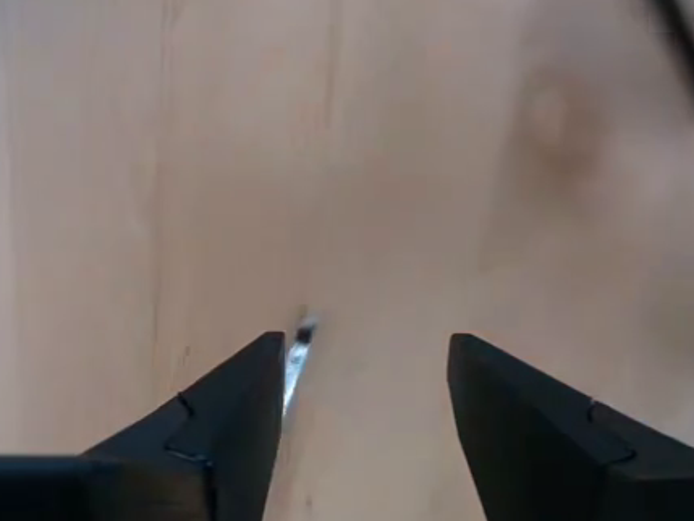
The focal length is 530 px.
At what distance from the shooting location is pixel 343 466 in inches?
6.71

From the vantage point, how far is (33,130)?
0.147m

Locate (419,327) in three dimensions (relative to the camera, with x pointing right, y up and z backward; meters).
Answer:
(0.021, -0.020, -0.157)

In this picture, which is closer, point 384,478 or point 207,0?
point 207,0

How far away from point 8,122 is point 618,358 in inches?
7.51

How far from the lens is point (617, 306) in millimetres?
152

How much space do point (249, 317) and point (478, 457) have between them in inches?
3.41

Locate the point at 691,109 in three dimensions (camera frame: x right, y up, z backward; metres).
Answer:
(0.088, 0.039, -0.138)

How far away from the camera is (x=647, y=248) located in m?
0.148

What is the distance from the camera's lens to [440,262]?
152mm

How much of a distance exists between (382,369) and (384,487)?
1.68 inches

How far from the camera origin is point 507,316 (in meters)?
0.155

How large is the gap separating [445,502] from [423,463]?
0.016 meters

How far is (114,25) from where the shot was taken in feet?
0.454

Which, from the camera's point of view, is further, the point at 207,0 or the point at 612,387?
the point at 612,387

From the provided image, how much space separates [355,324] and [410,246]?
29mm

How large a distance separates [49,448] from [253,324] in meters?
0.089

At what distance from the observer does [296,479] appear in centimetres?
17.2

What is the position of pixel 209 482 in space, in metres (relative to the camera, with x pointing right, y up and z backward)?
(-0.015, -0.025, -0.057)

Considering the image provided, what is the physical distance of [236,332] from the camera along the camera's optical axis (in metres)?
0.160
